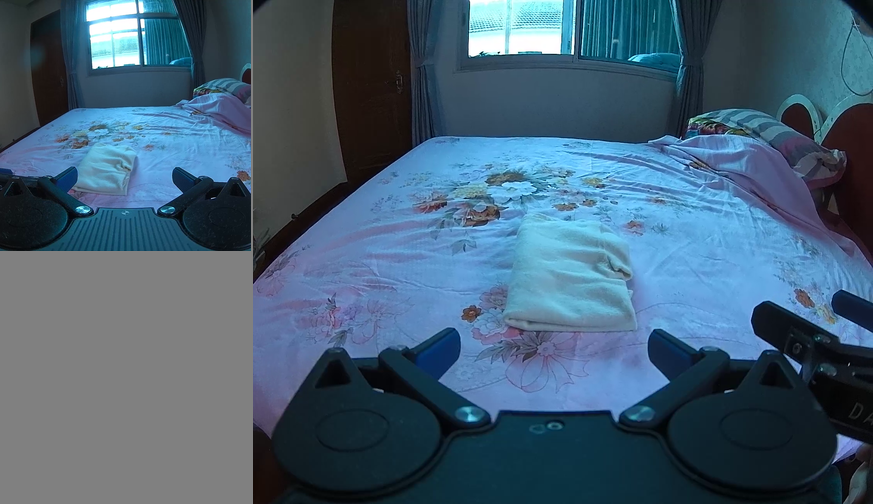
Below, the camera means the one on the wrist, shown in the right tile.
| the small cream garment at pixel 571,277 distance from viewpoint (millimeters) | 439 |
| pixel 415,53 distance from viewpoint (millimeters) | 1482 |
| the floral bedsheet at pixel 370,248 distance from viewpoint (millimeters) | 541 |
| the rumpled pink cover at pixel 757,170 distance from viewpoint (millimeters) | 800 |
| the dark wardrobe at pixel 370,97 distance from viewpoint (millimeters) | 1745 |
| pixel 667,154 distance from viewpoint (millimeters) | 1202 |
